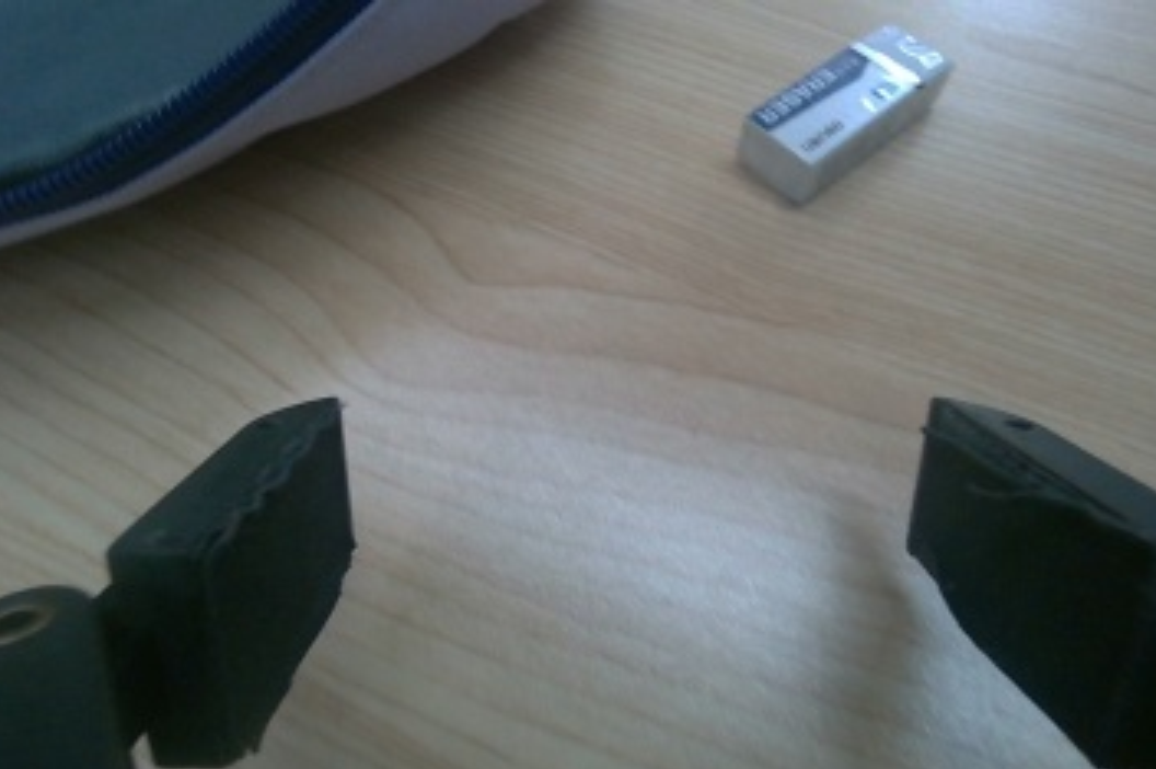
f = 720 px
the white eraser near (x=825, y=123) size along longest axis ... 45 mm
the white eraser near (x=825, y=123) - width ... 19 mm
